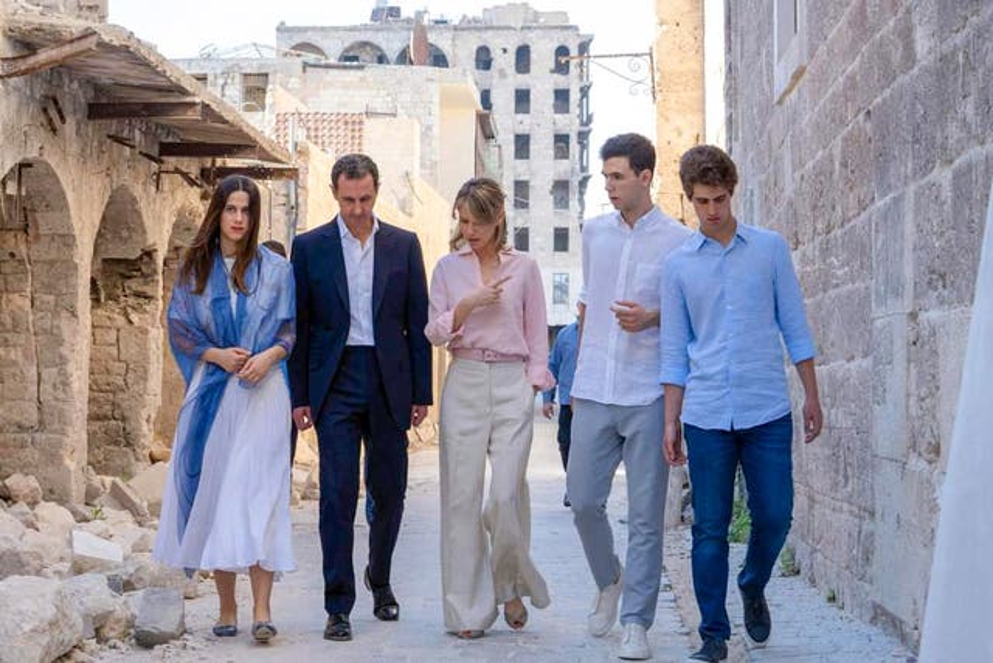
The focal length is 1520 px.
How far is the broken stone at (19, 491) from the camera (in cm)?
1151.6
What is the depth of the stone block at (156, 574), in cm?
728.5
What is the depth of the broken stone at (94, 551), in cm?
817.2
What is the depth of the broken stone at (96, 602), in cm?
593.8
